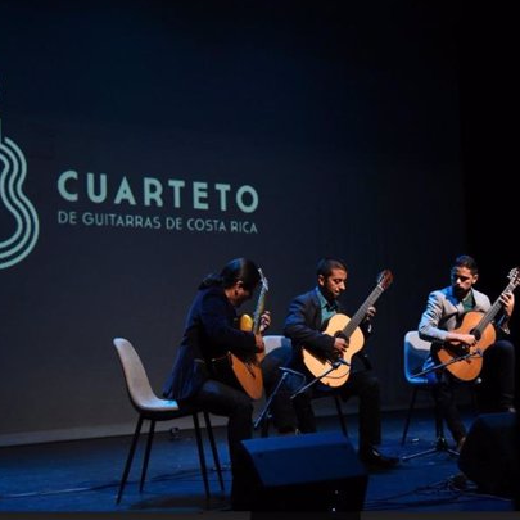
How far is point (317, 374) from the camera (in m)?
5.049
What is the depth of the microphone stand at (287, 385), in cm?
476.2
